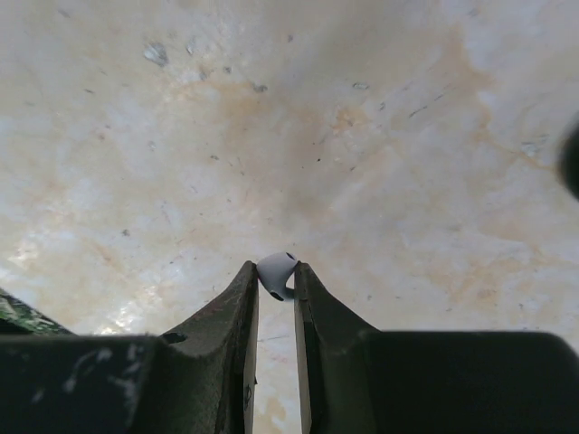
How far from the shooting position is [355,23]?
137 mm

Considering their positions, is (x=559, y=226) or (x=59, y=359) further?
(x=559, y=226)

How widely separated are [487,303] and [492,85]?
0.127m

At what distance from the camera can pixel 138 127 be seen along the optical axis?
0.156 metres

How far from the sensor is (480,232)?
185mm

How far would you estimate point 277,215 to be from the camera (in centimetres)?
17.9

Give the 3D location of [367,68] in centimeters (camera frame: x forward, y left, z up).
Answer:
(14.6, -3.2, 6.3)

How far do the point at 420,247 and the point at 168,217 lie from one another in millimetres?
132

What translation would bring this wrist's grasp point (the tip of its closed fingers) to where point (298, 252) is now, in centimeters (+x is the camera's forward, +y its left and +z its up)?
(4.2, -0.9, 0.3)

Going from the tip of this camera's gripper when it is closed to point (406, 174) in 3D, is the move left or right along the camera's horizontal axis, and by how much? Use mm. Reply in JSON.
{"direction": "right", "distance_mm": 60}

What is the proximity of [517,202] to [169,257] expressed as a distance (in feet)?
0.599

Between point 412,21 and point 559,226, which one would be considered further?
point 559,226

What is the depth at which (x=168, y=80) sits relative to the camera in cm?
14.7

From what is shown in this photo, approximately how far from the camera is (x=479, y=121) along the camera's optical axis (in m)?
0.157

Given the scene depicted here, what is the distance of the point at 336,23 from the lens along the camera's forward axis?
138 mm

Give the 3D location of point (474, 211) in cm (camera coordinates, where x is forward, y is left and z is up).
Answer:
(17.9, -9.4, 0.4)

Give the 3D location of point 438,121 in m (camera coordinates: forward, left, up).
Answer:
(0.157, -0.066, 0.044)

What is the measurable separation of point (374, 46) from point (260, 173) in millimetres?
73

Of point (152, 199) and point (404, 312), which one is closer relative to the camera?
point (152, 199)

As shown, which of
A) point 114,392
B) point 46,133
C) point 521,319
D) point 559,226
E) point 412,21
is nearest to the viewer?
point 114,392

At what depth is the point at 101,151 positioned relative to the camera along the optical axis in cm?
16.2

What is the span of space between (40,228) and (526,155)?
9.57 inches

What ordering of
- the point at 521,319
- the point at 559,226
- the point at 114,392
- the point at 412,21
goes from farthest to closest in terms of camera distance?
the point at 521,319, the point at 559,226, the point at 412,21, the point at 114,392

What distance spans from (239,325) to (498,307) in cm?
19.0

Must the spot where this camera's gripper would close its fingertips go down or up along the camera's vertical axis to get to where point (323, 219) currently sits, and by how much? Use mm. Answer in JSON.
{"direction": "up", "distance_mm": 20}

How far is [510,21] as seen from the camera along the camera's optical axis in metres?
0.138

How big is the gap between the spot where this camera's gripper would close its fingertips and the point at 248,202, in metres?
0.042
